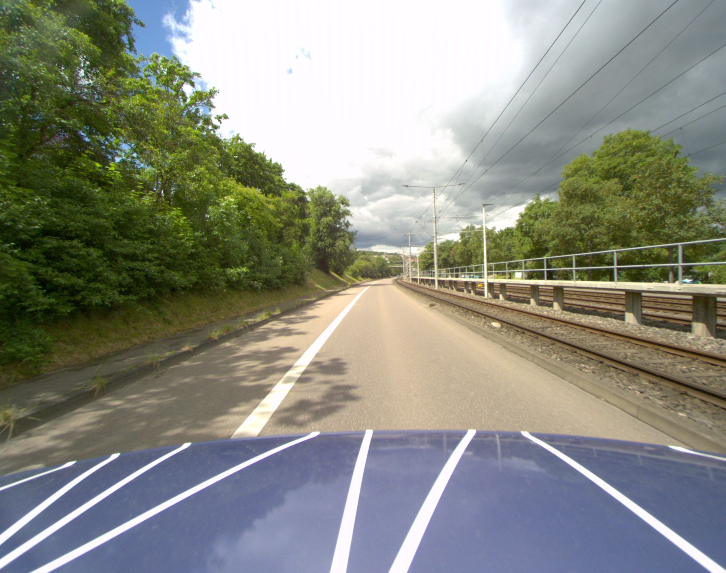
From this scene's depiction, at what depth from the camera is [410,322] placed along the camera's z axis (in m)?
10.4

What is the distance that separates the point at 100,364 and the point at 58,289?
152 centimetres

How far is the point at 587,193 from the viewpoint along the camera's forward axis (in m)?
24.0

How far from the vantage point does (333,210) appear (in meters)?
45.3

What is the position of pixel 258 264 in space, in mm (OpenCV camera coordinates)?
(-5798, -1249, 17004)

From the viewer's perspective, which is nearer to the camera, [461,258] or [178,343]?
[178,343]

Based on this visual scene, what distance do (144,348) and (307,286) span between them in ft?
68.8

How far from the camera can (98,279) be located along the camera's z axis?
639 centimetres

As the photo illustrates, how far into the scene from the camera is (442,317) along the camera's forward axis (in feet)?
36.8

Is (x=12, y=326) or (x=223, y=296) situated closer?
(x=12, y=326)

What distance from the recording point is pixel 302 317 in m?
12.6

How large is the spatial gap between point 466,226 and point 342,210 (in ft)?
86.2

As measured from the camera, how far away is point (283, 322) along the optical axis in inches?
446

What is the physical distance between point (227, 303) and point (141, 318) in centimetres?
481

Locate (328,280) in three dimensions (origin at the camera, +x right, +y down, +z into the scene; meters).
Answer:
(-4.51, -0.78, 40.25)

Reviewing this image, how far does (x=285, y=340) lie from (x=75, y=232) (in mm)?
4894

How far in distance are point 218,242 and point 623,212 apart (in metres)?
23.4

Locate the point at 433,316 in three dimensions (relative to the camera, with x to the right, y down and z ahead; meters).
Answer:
(2.72, 1.15, 11.64)

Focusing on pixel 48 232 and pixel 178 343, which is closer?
pixel 48 232

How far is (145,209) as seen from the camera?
349 inches

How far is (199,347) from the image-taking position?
7.04 meters

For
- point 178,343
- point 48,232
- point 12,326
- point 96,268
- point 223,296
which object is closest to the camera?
point 12,326

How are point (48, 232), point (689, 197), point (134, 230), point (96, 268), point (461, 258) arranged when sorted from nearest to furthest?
point (48, 232) → point (96, 268) → point (134, 230) → point (689, 197) → point (461, 258)
